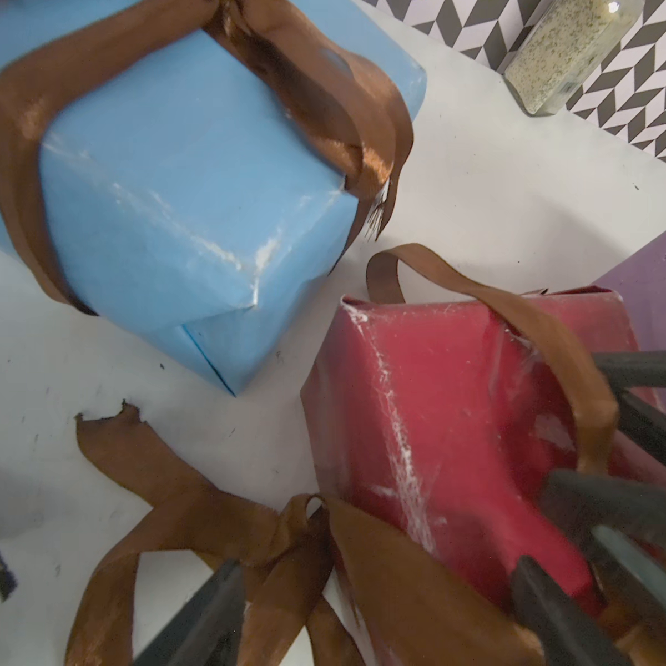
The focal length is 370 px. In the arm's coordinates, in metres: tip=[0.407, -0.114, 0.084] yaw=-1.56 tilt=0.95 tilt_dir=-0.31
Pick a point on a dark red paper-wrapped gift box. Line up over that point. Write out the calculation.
Dark red paper-wrapped gift box: pixel (440, 414)
Going straight down, the gripper lands at: (292, 547)
Gap right in the picture ≈ 0.025 m
Gap up in the picture ≈ 0.035 m
Picture right, in the arm's axes = (cos(yaw), sin(yaw)) = (cos(-1.56), sin(-1.56)) = (0.011, -1.000)
Picture up, in the arm's axes = (-sin(yaw), cos(yaw)) = (1.000, 0.011)
Move = gap right × picture right + gap up × picture up = 0.025 × (0.011, -1.000) + 0.035 × (1.000, 0.011) = (0.035, -0.025) m
Target = tip + move = (0.407, -0.114) + (0.035, -0.025) = (0.442, -0.139) m
Distance to move = √(0.035² + (-0.025)²) = 0.043 m
Lined up already (within 0.02 m)? 0.043 ≥ 0.02, so no
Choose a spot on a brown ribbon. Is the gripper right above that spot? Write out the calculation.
Brown ribbon: pixel (341, 98)
Going straight down, the gripper lands at: (292, 547)
Gap right in the picture ≈ -0.016 m (measured in the arm's xy plane; from this camera angle, the point appears right of the landing spot)
Gap up in the picture ≈ 0.112 m
Picture right, in the arm's axes = (cos(yaw), sin(yaw)) = (cos(-1.56), sin(-1.56)) = (0.011, -1.000)
Picture up, in the arm's axes = (-sin(yaw), cos(yaw)) = (1.000, 0.011)
Move = gap right × picture right + gap up × picture up = -0.016 × (0.011, -1.000) + 0.112 × (1.000, 0.011) = (0.112, 0.017) m
Target = tip + move = (0.407, -0.114) + (0.112, 0.017) = (0.519, -0.097) m
Distance to move = √(0.112² + 0.017²) = 0.113 m
Lined up (within 0.02 m)? 0.113 ≥ 0.02, so no
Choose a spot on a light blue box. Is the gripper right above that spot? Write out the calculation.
Light blue box: pixel (200, 213)
Going straight down, the gripper lands at: (292, 547)
Gap right in the picture ≈ -0.047 m
Gap up in the picture ≈ 0.077 m
Picture right, in the arm's axes = (cos(yaw), sin(yaw)) = (cos(-1.56), sin(-1.56)) = (0.011, -1.000)
Picture up, in the arm's axes = (-sin(yaw), cos(yaw)) = (1.000, 0.011)
Move = gap right × picture right + gap up × picture up = -0.047 × (0.011, -1.000) + 0.077 × (1.000, 0.011) = (0.076, 0.048) m
Target = tip + move = (0.407, -0.114) + (0.076, 0.048) = (0.483, -0.066) m
Distance to move = √(0.076² + 0.048²) = 0.090 m
Lined up (within 0.02 m)? 0.090 ≥ 0.02, so no
